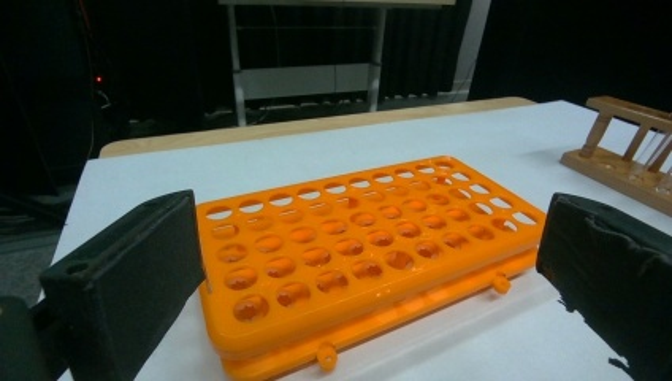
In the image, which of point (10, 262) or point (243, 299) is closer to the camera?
point (243, 299)

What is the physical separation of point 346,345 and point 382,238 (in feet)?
0.234

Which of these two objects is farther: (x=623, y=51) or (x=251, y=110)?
(x=251, y=110)

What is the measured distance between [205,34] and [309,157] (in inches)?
70.54

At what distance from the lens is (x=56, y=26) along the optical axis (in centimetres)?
109.0

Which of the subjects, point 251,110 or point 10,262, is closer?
point 10,262

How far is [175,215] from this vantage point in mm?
78

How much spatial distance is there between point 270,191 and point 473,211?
15.4 centimetres

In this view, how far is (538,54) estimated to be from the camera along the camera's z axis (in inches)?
47.96

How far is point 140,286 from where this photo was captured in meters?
0.067

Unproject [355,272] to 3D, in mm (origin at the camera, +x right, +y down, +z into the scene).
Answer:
(12, 49, 207)

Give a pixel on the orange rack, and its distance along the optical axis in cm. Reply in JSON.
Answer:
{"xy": [365, 238], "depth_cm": 22.4}

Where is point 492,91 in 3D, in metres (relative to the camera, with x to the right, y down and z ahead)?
(0.665, -0.426, 1.462)

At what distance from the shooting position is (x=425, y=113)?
63.7cm

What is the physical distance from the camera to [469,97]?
158.5cm

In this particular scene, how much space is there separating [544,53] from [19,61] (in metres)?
1.708

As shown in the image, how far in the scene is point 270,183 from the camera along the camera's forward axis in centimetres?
36.8

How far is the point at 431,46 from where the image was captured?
97.21 inches
